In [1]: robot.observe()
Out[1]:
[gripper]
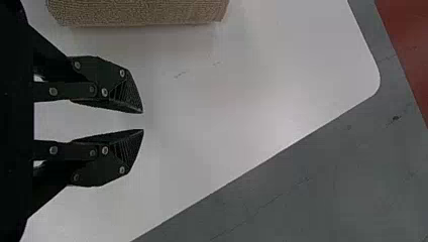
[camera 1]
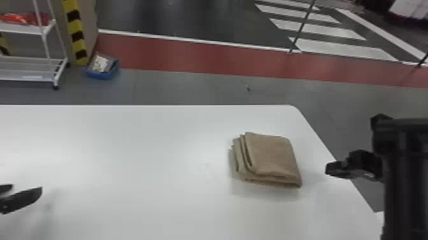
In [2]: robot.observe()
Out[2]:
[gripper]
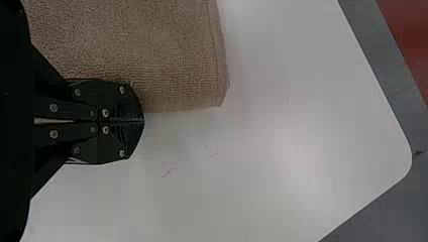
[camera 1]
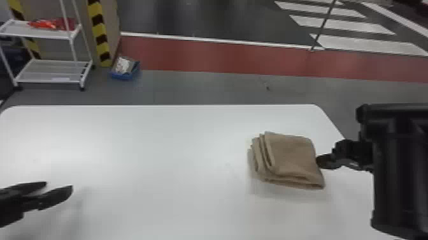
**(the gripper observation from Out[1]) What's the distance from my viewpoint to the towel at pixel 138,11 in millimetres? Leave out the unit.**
219

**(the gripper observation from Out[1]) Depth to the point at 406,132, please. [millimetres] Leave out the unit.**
1599

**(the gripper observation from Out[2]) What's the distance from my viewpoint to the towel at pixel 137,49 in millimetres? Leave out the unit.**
201

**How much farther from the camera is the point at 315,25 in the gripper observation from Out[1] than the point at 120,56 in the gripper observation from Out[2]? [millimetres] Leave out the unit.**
139

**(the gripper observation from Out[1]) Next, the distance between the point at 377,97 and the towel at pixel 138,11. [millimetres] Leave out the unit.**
1810

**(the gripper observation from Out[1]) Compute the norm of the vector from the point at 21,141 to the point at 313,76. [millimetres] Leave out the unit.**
327

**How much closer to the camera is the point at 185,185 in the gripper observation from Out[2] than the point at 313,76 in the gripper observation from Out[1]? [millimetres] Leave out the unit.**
104

